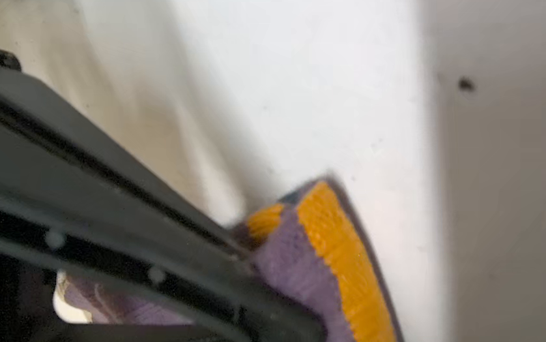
Question: Check if the surface at (402, 0) is closer to camera than the surface at (249, 335). Write 1 for yes and 0 for no.
Answer: 1

Question: How far does the surface at (249, 95) lie from the point of view of this shot? Answer in cm. Leave out the unit.
Answer: 9.8

Question: What is the depth value of the surface at (460, 150)? Answer in cm. Leave out the unit.
Answer: 6.2

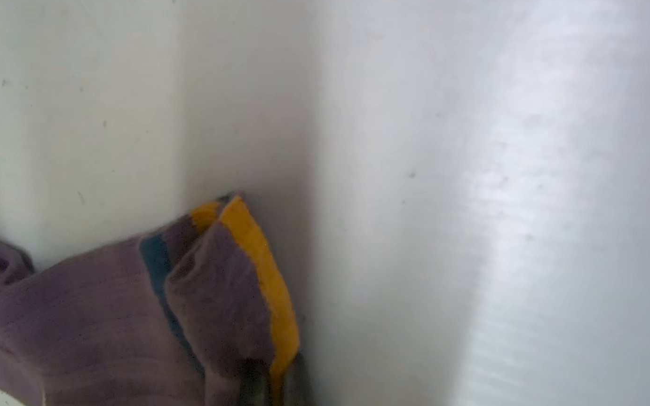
Question: How far does the surface at (146, 198) lie from the point of view of this shot? Answer in cm. Leave out the unit.
Answer: 10.1

Question: What is the depth value of the surface at (234, 277)? Answer in cm. Leave out the unit.
Answer: 8.4

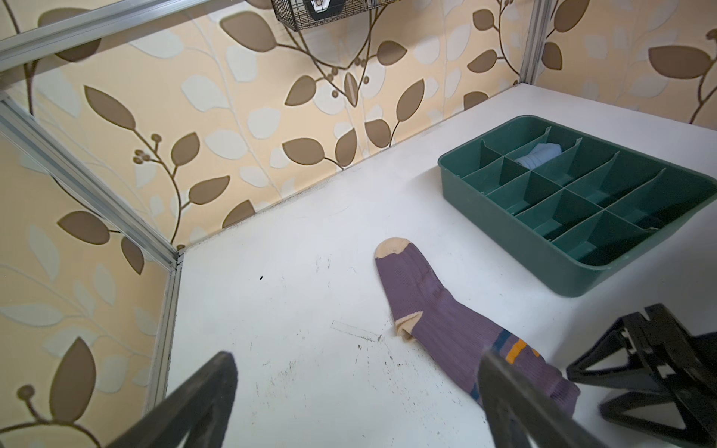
Question: How far does the surface at (477, 86) lie from the point of view of this shot? Answer in cm. Leave out the unit.
Answer: 77.7

Question: What is the depth value of the surface at (520, 132)? Answer in cm. Leave out the unit.
Answer: 53.4

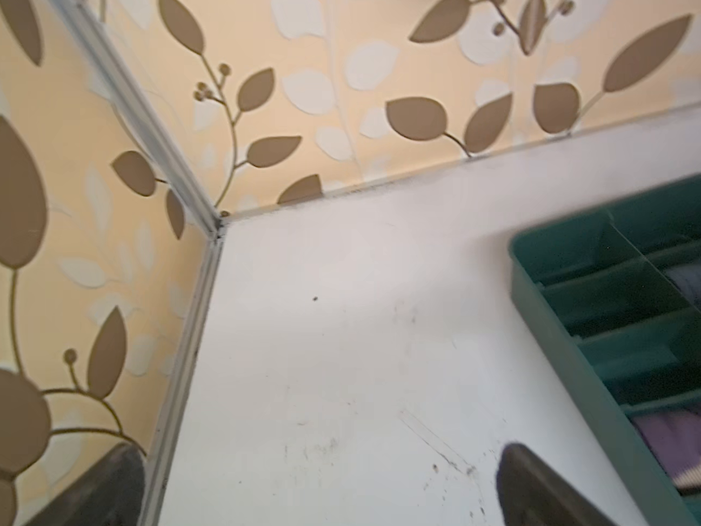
Question: How far does the surface at (51, 115) lie from the point of view of this shot? Answer in cm. Leave out the unit.
Answer: 41.3

Question: What is the depth value of the surface at (603, 480)? Answer in cm. Leave out the unit.
Answer: 34.3

